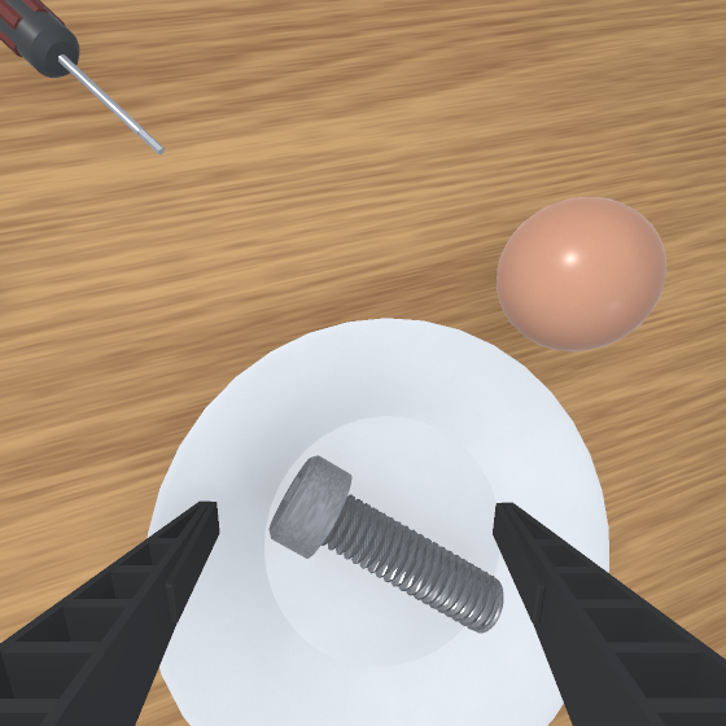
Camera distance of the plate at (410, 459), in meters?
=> Roughly 0.169 m from the viewpoint.
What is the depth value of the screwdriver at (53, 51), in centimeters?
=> 15.1 cm, roughly.
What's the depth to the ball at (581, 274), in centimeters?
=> Around 13.6 cm.
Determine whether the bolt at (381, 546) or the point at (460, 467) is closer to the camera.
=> The bolt at (381, 546) is closer to the camera.
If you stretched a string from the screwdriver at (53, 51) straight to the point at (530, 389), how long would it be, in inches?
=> It's about 8.4 in.
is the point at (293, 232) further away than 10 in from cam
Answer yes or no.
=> no
